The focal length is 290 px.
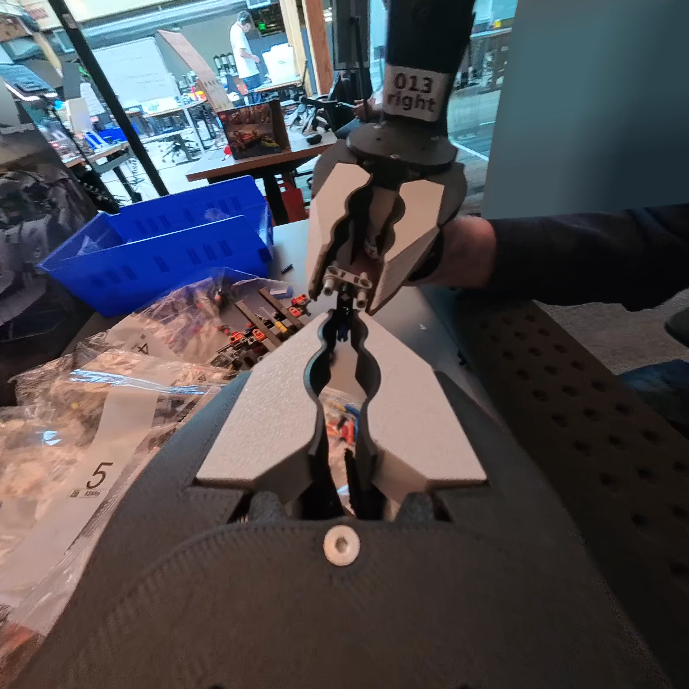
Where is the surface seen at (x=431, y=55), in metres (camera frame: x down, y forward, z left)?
(-0.164, 0.165, -0.049)

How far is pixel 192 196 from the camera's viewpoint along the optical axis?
530 millimetres

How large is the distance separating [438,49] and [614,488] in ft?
0.894

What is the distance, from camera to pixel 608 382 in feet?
0.731

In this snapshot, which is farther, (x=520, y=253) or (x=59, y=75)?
(x=59, y=75)

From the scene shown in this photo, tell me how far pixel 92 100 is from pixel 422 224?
5.298 metres

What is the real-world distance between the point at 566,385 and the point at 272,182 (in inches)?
65.61

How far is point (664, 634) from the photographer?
0.134 meters

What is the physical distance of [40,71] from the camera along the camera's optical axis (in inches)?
145.77

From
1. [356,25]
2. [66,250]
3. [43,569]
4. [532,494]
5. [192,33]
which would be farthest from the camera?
[192,33]

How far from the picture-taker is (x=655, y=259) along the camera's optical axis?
10.50 inches

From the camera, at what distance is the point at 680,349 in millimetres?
1058

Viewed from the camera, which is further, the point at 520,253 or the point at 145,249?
the point at 145,249

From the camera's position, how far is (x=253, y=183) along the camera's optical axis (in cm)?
53.9

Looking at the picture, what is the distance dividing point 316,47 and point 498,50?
2.088 metres

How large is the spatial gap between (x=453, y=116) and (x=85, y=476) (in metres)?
4.778

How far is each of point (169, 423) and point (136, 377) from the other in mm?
60

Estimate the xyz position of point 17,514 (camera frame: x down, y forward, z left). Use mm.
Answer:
(124, 212, 239)

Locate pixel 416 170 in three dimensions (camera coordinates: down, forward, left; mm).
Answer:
(-109, 182, -45)

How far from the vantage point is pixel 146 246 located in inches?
15.18

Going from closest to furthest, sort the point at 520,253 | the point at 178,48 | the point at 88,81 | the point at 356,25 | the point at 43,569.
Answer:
the point at 43,569 < the point at 520,253 < the point at 356,25 < the point at 178,48 < the point at 88,81

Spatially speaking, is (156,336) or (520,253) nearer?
(520,253)

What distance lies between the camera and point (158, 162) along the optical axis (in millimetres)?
4747
